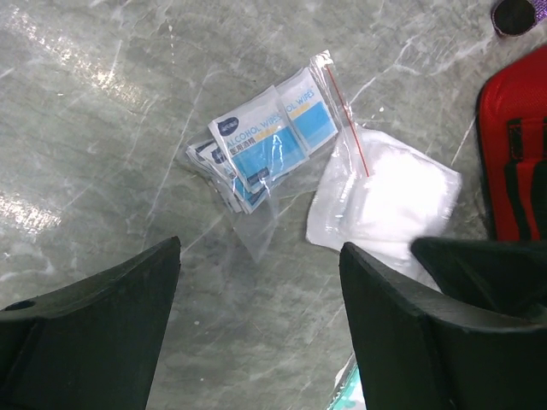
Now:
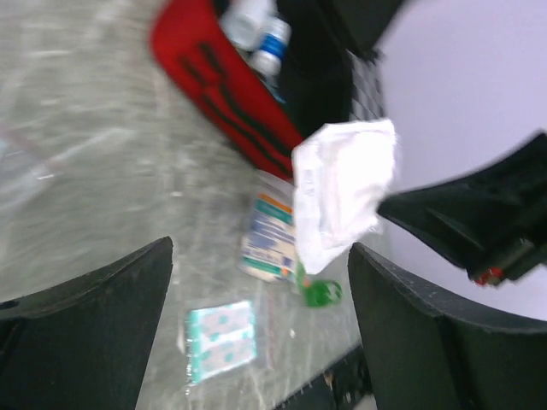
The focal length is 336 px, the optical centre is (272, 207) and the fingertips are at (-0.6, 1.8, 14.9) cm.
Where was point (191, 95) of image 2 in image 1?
[487, 161]
